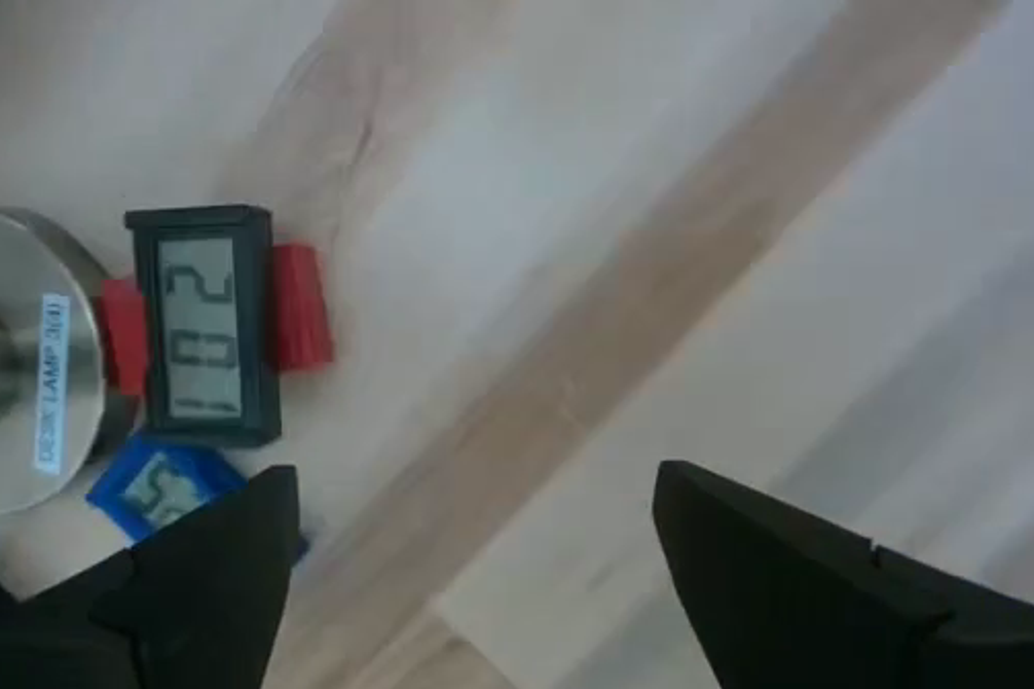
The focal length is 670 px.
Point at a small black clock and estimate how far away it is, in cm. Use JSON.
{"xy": [200, 245], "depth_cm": 16.9}
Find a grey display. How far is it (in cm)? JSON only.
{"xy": [200, 315], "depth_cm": 17.2}
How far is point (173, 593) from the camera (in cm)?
6.4
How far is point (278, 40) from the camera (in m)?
0.191
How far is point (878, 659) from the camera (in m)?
0.062
